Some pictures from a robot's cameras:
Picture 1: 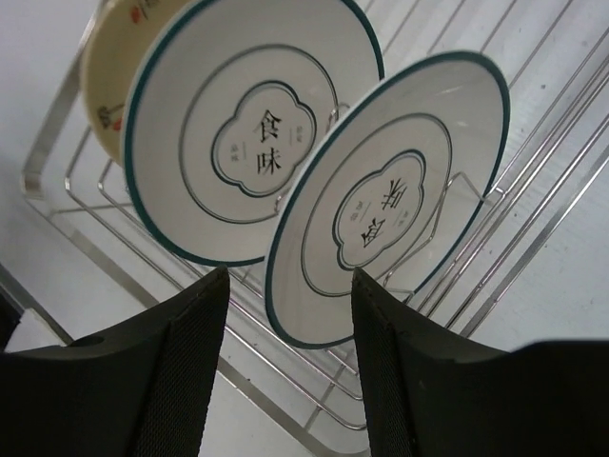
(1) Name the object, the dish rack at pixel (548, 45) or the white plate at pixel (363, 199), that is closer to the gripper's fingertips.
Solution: The white plate
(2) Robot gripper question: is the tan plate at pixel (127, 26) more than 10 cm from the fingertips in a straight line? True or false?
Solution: True
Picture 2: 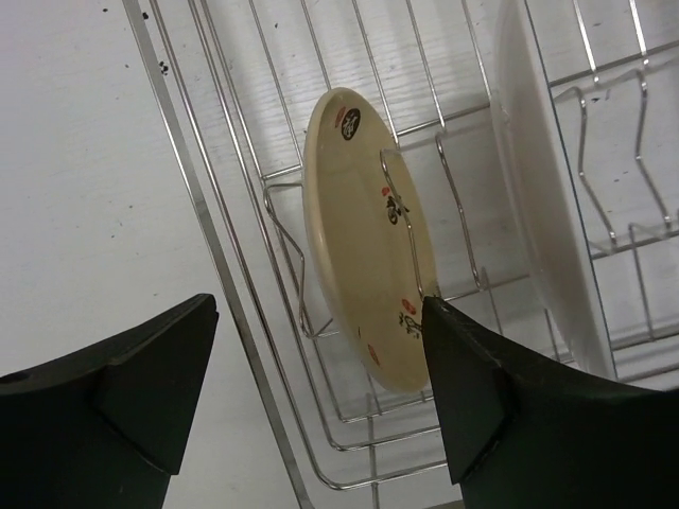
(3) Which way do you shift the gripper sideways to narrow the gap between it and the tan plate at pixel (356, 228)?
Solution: Right
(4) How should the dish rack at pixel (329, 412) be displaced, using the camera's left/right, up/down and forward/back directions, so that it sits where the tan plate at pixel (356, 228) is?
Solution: Right by 1.3 cm, up by 12.8 cm and back by 11.6 cm
